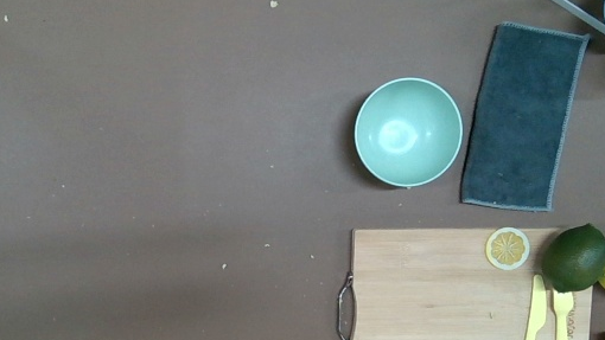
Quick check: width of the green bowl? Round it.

5 inches.

